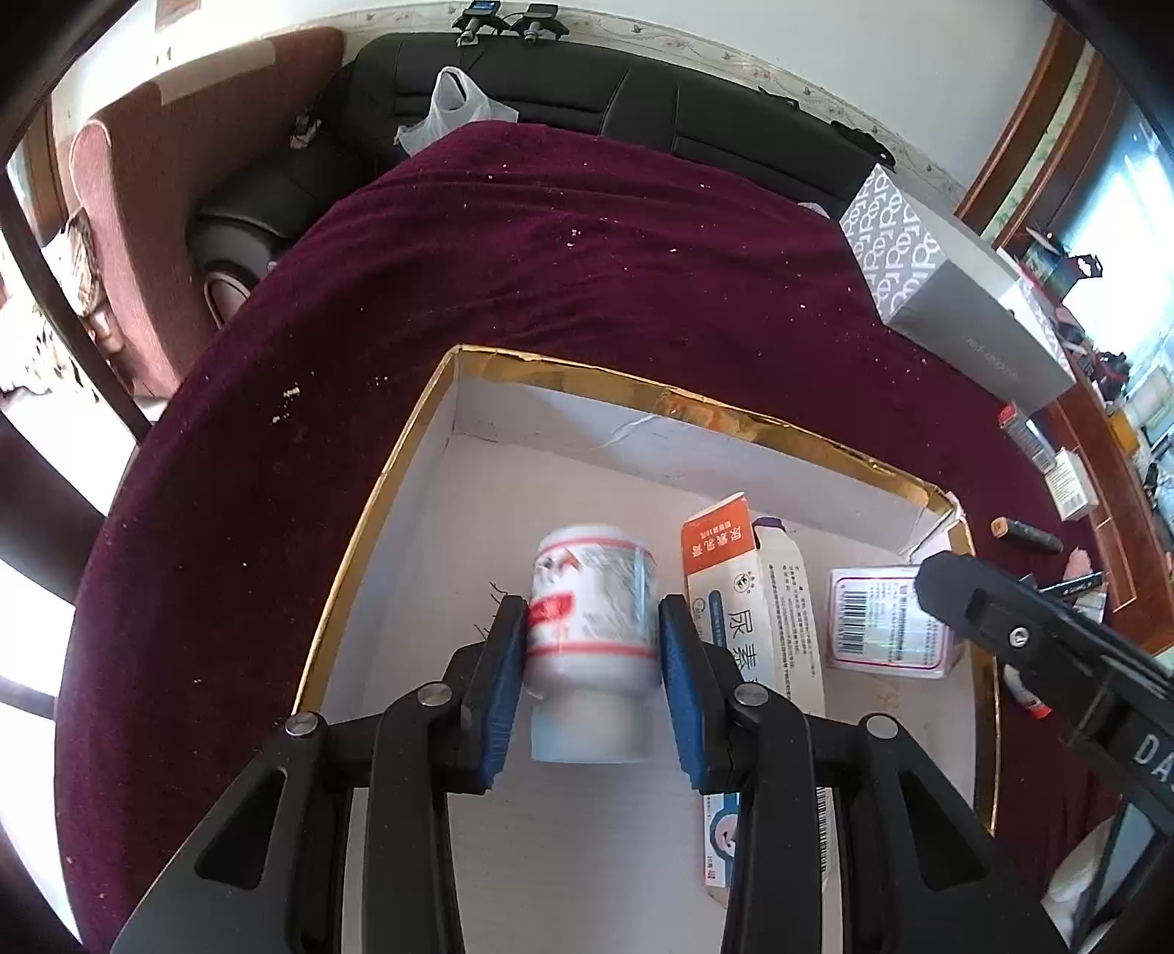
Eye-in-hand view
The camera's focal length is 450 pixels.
> Measuring sideways from the small box located at (878, 624), which edge of the frame, left or right, could a ruler reach in the shortest distance?
right
> If I add a logo on one half, which half keeps it off the small box located at (878, 624), right or left?
left
